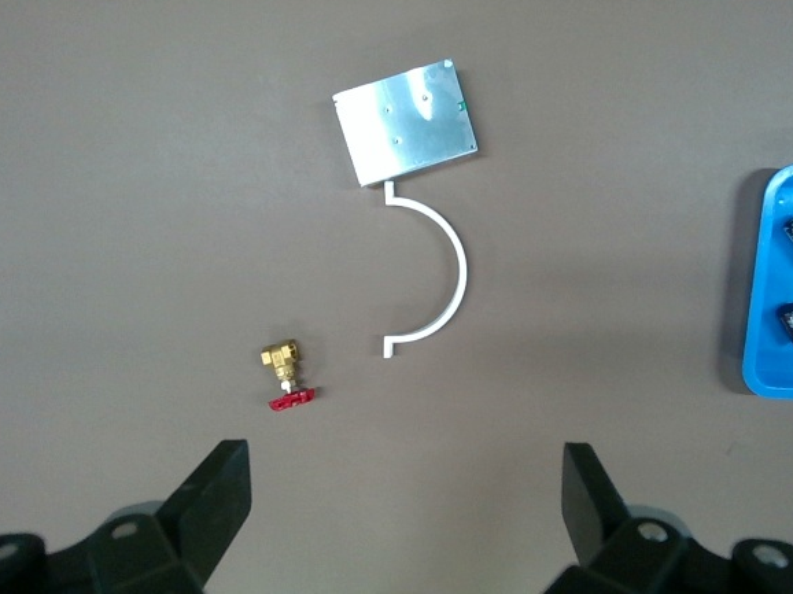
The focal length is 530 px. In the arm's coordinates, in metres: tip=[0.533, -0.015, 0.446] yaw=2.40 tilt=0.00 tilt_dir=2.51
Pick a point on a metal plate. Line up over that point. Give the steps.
Metal plate: pixel (405, 124)
Spot straight below the gripper: (429, 290)
Offset right in the image: about -0.020 m
Offset up in the image: about 0.181 m
Image right, in the arm's axes = (cos(yaw), sin(yaw)) = (cos(2.40), sin(2.40)) = (-0.737, 0.675)
Image up, in the arm's axes = (-sin(yaw), cos(yaw)) = (-0.675, -0.737)
Move = offset right * image right + offset up * image up = -0.020 * (-0.737, 0.675) + 0.181 * (-0.675, -0.737) = (-0.107, -0.147) m
Goal = tip + move = (0.533, -0.015) + (-0.107, -0.147) = (0.426, -0.162) m
Length of the move = sqrt((-0.107)^2 + (-0.147)^2) = 0.182 m
Lined up already (within 0.02 m)? 0.182 >= 0.02, so no
